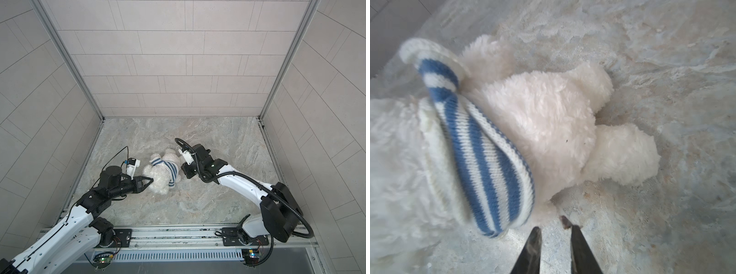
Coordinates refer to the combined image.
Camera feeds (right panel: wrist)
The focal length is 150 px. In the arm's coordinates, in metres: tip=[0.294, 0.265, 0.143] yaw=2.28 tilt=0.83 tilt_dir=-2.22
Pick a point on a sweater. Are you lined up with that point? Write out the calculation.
Sweater: pixel (488, 166)
Spot straight below the gripper: (571, 218)
Offset right in the picture ~ -0.036 m
Offset up in the picture ~ 0.038 m
Picture right, in the arm's axes = (cos(yaw), sin(yaw)) = (cos(2.28), sin(2.28)) = (-0.651, 0.759)
Picture up, in the arm's axes = (-sin(yaw), cos(yaw)) = (-0.759, -0.651)
Move = offset right * picture right + offset up * picture up = -0.036 * (-0.651, 0.759) + 0.038 * (-0.759, -0.651) = (-0.005, -0.052) m
Target = tip + move = (0.294, 0.265) + (-0.005, -0.052) = (0.289, 0.213) m
Length of the move = sqrt((-0.005)**2 + (-0.052)**2) = 0.052 m
Lined up (within 0.02 m)? 0.052 >= 0.02, so no
